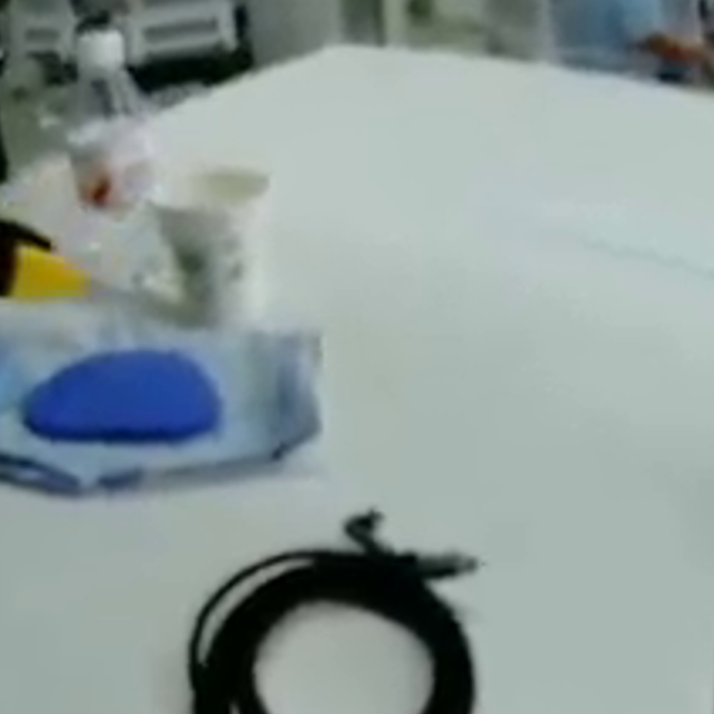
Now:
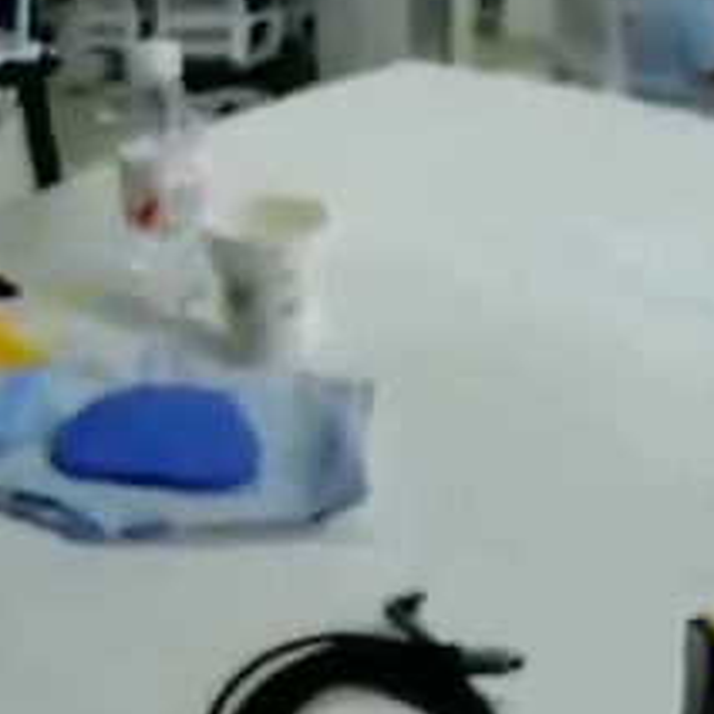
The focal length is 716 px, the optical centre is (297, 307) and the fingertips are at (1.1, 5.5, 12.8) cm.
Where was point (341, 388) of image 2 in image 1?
[292, 342]
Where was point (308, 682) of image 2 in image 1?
[281, 598]
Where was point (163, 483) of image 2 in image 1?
[132, 436]
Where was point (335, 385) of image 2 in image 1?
[285, 340]
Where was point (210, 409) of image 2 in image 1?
[170, 368]
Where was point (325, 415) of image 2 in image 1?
[277, 367]
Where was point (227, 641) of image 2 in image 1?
[202, 566]
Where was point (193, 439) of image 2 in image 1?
[157, 395]
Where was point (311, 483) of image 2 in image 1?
[269, 425]
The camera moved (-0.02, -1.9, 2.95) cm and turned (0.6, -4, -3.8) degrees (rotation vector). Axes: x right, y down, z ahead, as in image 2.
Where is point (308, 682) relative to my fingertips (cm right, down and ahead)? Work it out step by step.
Same point in image 1: (281, 598)
Lens distortion: too large to triangulate
Depth ≈ 23.0 cm
Right of the camera ≈ 0.4 cm
Down from the camera ≈ 13.4 cm
Offset = (right, down, depth) − fingertips = (0.4, 13.4, 23.0) − (1.1, 5.5, 12.8) = (-0.7, 7.9, 10.2) cm
Between the fingers? no
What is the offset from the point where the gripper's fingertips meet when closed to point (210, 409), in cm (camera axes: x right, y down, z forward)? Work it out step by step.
Same point in image 1: (170, 368)
Lens distortion: small
Without the rotation = (170, 368) rotated by (-0.6, 4, 3.8) degrees = (217, 368)
Parallax in y = 368 − 409 = -41 px
Pixels from centre = 368 − 307 = 61 px
Depth = (focal length × move down − pixels from centre × move ahead) ÷ parallax = (716 × (-1.9) − 61 × 2.95) ÷ (-41) = (-1360.4 − 179.95) ÷ (-41) = -1540.35 ÷ (-41) = 37.6 cm
Right of the camera = (x − centre x) × depth ÷ focal length = (210 − 297) × 37.6 ÷ 716 = -4.6 cm
Down from the camera = (y − centre y) × depth ÷ focal length = (409 − 307) × 37.6 ÷ 716 = 5.4 cm
Offset = (right, down, depth) − fingertips = (-4.6, 5.4, 37.6) − (1.1, 5.5, 12.8) = (-5.7, -0.1, 24.8) cm
Between the fingers? no
